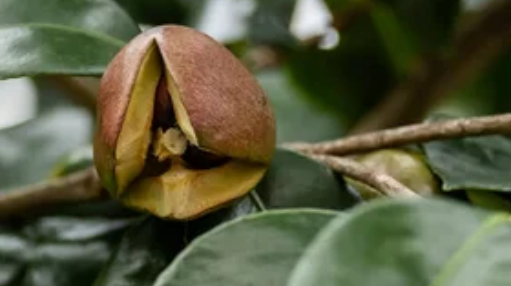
- How far is the surface at [272, 241] located from the brown seed capsule at [181, 124]?
- 3.2 cm
- So how far away from us is the brown seed capsule at [181, 124] in this picture?
- 30.1 cm
- From where this photo was taken, how far away is the surface at [272, 241]?
- 27.9 cm
- What's the length of the vector from the surface at [10, 0] to the surface at [57, 15]?
- 0.9 cm
- Please report the distance between the lens and the surface at [77, 44].
- 32.8 cm
- What's the distance from my viewpoint to the surface at [57, 15]?
- 33.3 cm
- Tell me the distance from the camera to the surface at [10, 0].
- 33.2 cm
